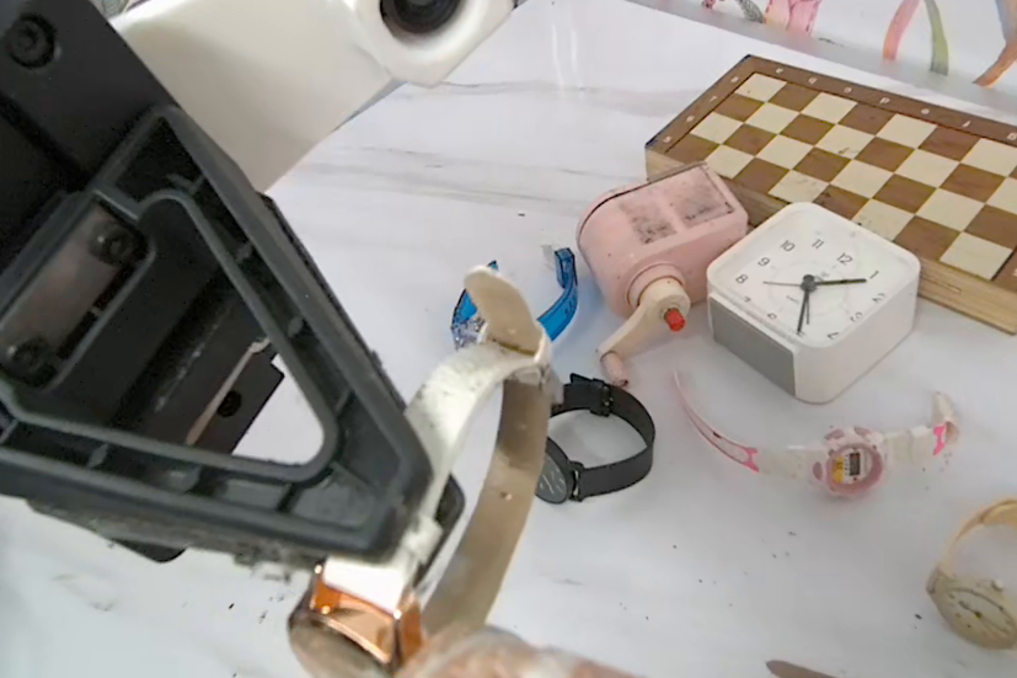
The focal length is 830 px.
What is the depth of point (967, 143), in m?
0.494
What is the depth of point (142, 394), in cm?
13.4
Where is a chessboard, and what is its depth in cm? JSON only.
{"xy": [986, 196], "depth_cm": 46.2}
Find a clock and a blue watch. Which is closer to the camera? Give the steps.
Clock: pixel (814, 288), depth: about 44.2 cm
Blue watch: pixel (568, 273), depth: about 52.6 cm
Compare the depths: 44.2 < 52.6
Closer: clock
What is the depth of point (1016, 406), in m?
0.404
